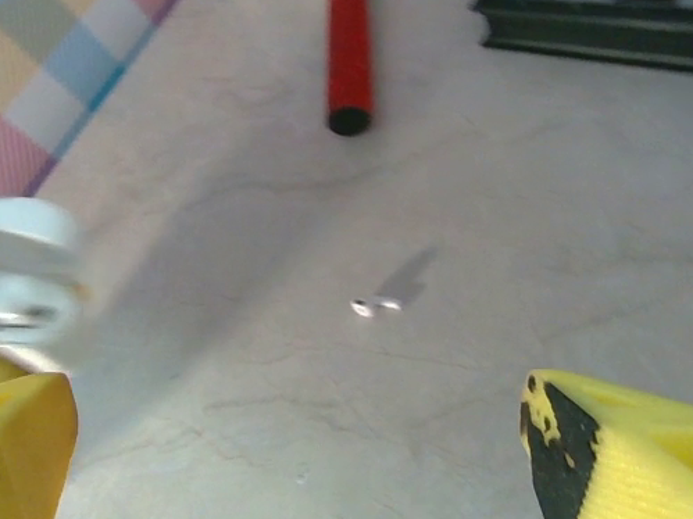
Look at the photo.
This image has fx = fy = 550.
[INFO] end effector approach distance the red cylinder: 17 in
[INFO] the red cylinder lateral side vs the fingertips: Right
